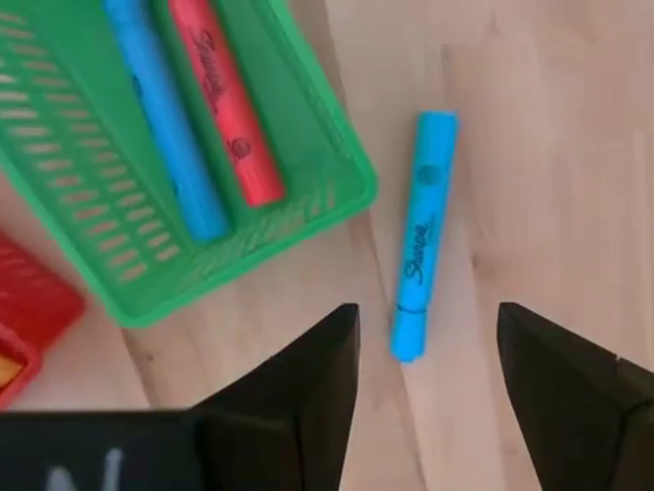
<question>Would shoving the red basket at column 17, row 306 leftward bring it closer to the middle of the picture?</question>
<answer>no</answer>
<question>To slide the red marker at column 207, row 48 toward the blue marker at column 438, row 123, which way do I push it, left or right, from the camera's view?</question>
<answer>right</answer>
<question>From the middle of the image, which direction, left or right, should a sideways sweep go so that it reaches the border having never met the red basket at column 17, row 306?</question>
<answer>right</answer>
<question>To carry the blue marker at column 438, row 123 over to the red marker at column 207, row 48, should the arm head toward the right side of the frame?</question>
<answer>no</answer>
